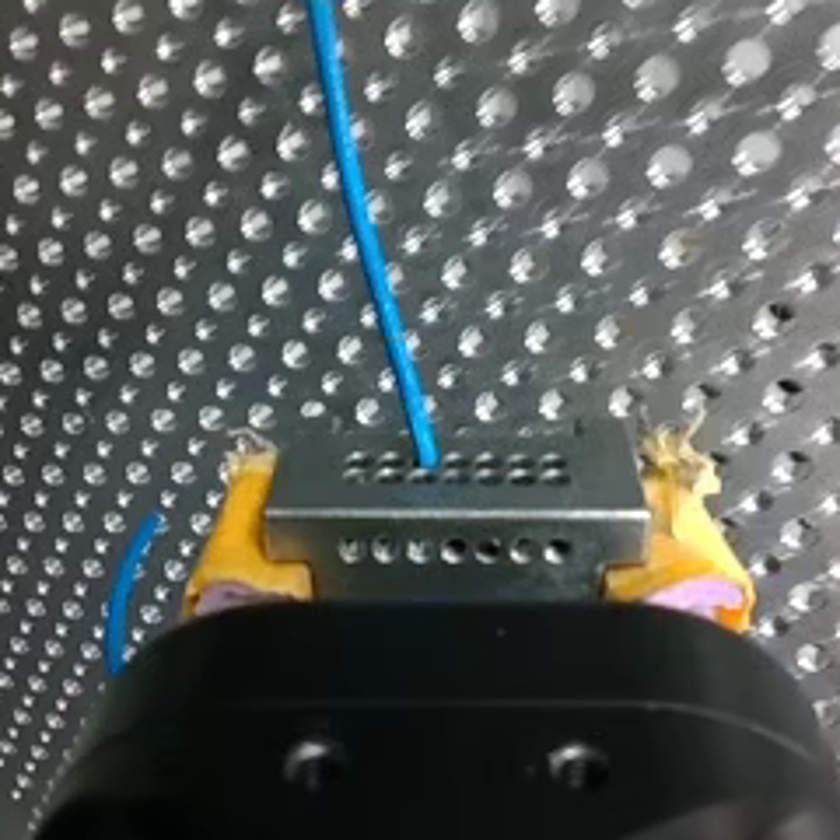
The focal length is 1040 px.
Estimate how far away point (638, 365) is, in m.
0.275
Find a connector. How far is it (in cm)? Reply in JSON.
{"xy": [453, 481], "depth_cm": 12.1}
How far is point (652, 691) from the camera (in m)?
0.081
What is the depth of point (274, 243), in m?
0.302
